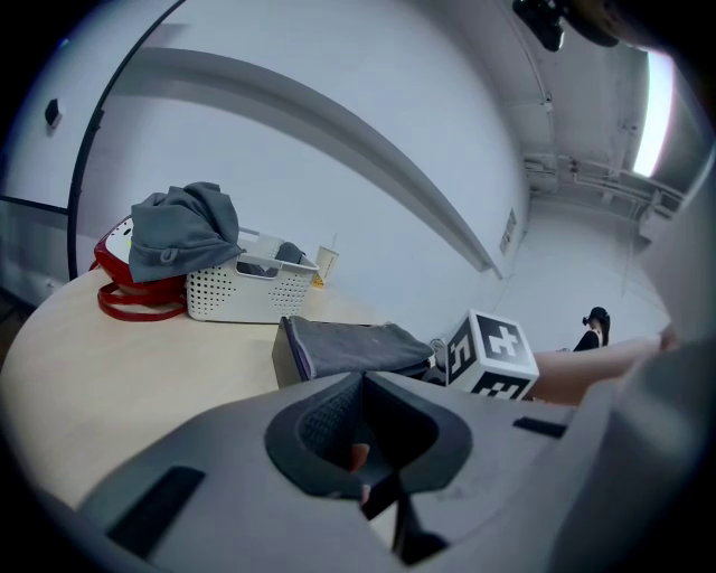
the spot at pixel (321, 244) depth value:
839mm
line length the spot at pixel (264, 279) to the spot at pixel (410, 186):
1014mm
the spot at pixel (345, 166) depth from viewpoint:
727mm
